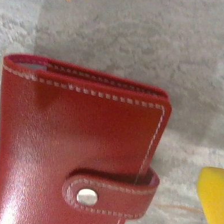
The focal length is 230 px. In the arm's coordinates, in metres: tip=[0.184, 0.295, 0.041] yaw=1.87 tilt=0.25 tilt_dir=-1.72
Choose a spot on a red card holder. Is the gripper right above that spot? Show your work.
Red card holder: at (77, 135)
Spot straight below the gripper: (94, 169)
Error right in the picture ≈ -0.007 m
Error up in the picture ≈ 0.017 m
Picture right, in the arm's axes = (cos(yaw), sin(yaw)) = (cos(1.87), sin(1.87)) = (-0.295, 0.956)
Picture up, in the arm's axes = (-sin(yaw), cos(yaw)) = (-0.956, -0.295)
Move = error right * picture right + error up * picture up = -0.007 * (-0.295, 0.956) + 0.017 * (-0.956, -0.295) = (-0.014, -0.012) m
Goal = tip + move = (0.184, 0.295) + (-0.014, -0.012) = (0.170, 0.283) m
Distance to move = sqrt((-0.014)^2 + (-0.012)^2) = 0.018 m
Lined up (within 0.02 m)? 0.018 < 0.02, so yes
